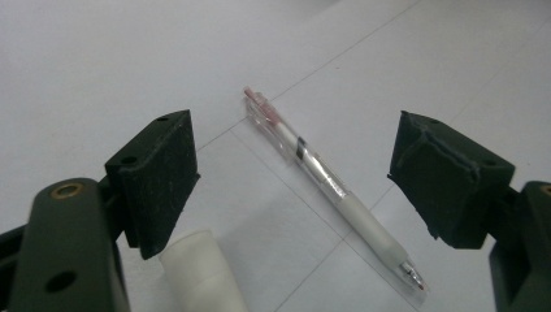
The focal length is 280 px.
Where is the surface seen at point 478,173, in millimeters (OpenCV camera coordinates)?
(51, 5, 69)

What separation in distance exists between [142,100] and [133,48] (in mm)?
57

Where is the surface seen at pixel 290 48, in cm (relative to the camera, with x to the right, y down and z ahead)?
(1.3, -8.2, 21.5)

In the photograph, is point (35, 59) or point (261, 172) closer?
point (261, 172)

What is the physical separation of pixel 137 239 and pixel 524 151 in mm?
214

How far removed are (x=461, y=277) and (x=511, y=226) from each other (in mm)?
83

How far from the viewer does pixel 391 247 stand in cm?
13.5

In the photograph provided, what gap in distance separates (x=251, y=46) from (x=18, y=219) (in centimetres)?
17.7

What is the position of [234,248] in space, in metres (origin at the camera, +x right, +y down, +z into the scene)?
(-0.019, 0.045, 0.135)

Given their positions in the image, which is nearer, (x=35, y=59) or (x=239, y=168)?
(x=239, y=168)

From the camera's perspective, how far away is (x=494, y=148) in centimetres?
17.1

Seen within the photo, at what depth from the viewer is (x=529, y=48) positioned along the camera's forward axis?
0.732 feet

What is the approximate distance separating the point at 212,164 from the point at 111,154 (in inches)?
2.33

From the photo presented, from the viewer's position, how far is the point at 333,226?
0.14 m

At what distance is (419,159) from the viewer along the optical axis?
8.9 centimetres

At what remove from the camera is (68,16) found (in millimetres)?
232

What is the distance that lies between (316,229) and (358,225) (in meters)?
0.02

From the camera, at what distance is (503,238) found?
68 mm

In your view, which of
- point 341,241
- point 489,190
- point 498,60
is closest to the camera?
point 489,190

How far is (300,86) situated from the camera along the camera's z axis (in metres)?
0.19

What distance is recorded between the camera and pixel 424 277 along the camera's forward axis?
13.1cm

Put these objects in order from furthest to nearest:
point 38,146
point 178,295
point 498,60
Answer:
1. point 498,60
2. point 38,146
3. point 178,295
